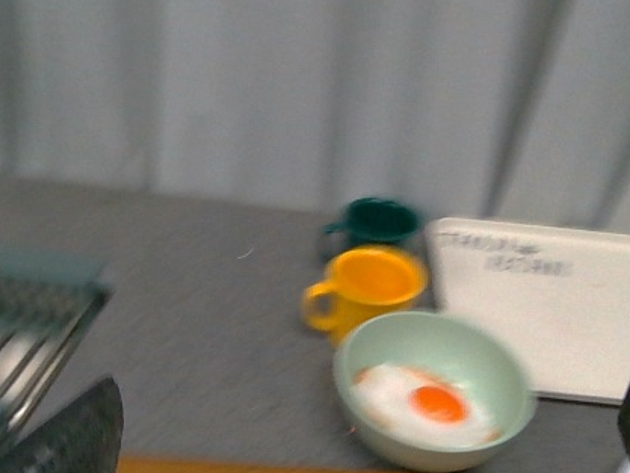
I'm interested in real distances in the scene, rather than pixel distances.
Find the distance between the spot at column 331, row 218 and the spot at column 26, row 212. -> 0.349 m
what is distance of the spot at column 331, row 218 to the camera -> 0.708 m
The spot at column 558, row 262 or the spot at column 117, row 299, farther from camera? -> the spot at column 558, row 262
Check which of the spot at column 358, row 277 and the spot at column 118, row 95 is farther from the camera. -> the spot at column 118, row 95
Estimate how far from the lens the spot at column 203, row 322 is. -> 0.531 m
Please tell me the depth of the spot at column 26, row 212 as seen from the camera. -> 0.682 m
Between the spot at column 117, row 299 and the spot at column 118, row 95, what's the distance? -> 0.255 m
